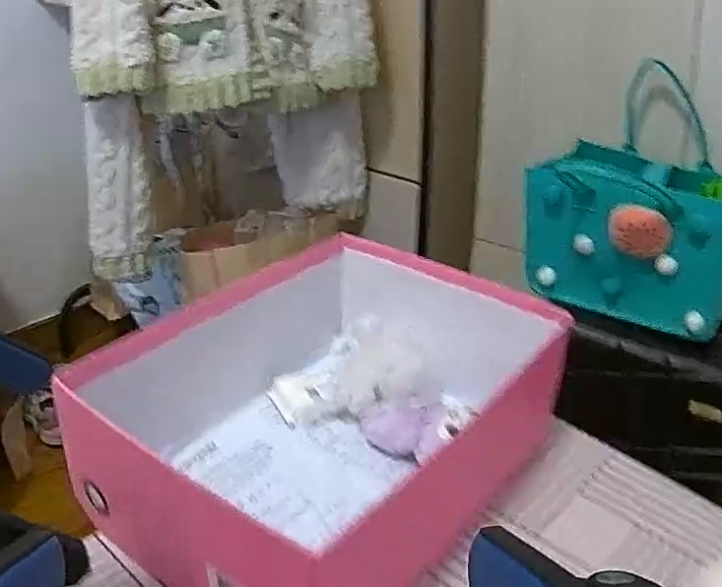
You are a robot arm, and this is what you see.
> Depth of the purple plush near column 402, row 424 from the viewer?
approx. 50.6 centimetres
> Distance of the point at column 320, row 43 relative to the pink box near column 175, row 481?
approx. 110.4 centimetres
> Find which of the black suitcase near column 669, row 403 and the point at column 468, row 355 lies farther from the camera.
the black suitcase near column 669, row 403
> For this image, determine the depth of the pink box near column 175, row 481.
approx. 33.4 centimetres
